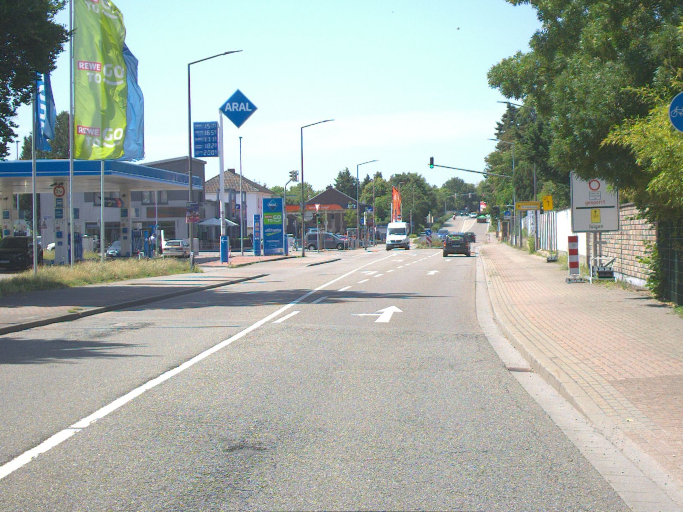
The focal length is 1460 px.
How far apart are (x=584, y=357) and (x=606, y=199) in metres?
22.1

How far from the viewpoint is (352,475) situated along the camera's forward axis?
9.33 metres

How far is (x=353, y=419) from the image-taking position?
39.4 feet

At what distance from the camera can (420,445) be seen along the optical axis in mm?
10603

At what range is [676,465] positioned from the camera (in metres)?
9.72

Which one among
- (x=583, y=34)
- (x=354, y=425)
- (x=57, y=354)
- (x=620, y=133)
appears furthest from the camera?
(x=583, y=34)

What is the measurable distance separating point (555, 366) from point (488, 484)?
24.0 ft

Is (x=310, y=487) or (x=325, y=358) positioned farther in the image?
(x=325, y=358)

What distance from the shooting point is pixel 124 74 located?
48114 millimetres

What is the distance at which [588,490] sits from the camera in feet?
28.9

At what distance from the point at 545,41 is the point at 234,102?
50315 millimetres

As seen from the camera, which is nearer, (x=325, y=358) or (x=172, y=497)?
(x=172, y=497)

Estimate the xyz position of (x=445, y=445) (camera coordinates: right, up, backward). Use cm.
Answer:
(76, -137, -1062)

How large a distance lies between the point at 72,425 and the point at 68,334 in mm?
11224

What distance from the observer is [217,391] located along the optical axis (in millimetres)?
14332

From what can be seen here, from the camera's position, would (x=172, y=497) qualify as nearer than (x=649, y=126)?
Yes

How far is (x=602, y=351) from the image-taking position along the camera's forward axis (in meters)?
17.1

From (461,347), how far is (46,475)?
10.3m

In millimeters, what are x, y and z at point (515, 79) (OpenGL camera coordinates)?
(3392, 3436, -28560)

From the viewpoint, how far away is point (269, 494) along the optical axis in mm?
8716

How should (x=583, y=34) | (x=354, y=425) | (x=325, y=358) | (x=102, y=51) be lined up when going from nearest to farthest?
(x=354, y=425), (x=325, y=358), (x=583, y=34), (x=102, y=51)

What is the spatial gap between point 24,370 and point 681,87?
477 inches

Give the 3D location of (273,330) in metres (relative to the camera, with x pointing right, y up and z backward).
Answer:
(-1.05, -1.15, -22.78)
